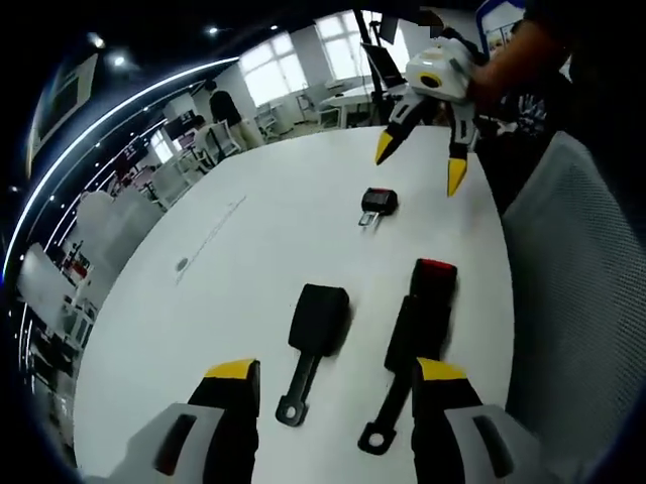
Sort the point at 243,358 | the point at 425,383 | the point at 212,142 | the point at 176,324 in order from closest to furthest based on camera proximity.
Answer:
the point at 425,383, the point at 243,358, the point at 176,324, the point at 212,142

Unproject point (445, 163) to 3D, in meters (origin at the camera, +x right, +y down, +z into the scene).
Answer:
(0.254, -0.210, 0.403)

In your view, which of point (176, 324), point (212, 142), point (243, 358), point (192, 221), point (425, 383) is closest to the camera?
point (425, 383)

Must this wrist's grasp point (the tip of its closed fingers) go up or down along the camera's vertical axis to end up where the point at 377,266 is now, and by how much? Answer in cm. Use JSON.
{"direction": "up", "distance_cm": 4.6}

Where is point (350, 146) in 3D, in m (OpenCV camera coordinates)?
(0.053, -0.327, 0.576)

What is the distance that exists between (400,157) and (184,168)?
11.145ft

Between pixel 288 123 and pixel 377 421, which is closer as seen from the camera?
pixel 377 421

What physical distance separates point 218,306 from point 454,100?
1.443ft

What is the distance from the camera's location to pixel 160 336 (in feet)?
0.921

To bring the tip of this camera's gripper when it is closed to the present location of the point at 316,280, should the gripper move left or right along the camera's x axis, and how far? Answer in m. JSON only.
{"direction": "left", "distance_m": 0.025}

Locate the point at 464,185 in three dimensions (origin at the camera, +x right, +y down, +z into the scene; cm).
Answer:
(25.4, -13.8, 34.0)

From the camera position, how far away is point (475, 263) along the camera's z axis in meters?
0.233

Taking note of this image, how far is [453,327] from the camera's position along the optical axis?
193 millimetres

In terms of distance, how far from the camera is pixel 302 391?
0.186 meters

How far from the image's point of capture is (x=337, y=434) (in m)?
0.153

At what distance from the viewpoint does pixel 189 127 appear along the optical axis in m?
2.704

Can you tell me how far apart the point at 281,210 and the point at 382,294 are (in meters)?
0.281

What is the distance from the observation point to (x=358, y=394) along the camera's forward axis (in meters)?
0.176

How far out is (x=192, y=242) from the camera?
45.3cm

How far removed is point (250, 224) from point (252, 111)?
4.617m

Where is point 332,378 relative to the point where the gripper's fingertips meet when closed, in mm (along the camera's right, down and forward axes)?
(-4, 66, 78)

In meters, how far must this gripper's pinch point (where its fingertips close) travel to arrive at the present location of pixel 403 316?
0.096

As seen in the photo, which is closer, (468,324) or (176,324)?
(468,324)

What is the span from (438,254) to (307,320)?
185mm

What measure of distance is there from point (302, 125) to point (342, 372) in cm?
458.7

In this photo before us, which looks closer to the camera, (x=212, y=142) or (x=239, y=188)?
(x=239, y=188)

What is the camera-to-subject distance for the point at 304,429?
0.162 m
